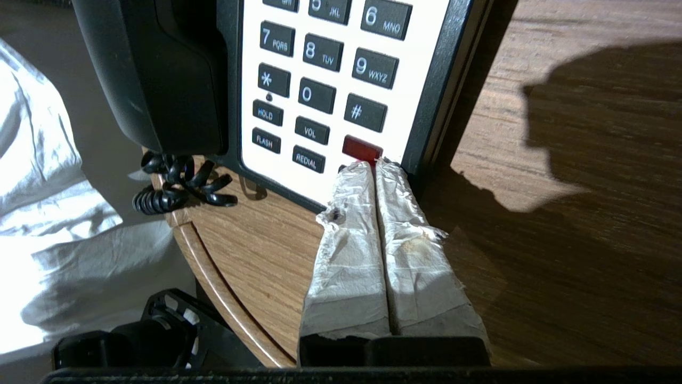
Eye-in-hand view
nearest pick (the keys at (319, 96), the spot at (344, 314)) = The spot at (344, 314).
the spot at (32, 281) compared to the spot at (576, 238), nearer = The spot at (576, 238).
sensor-to-spot at (576, 195) distance = 0.120 metres.
range to the spot at (174, 146) = 0.144 metres.
range to the spot at (301, 168) = 0.137 metres.
depth at the spot at (533, 327) = 0.144 metres.
the keys at (319, 96) to the spot at (576, 195) straight line = 0.097 metres.
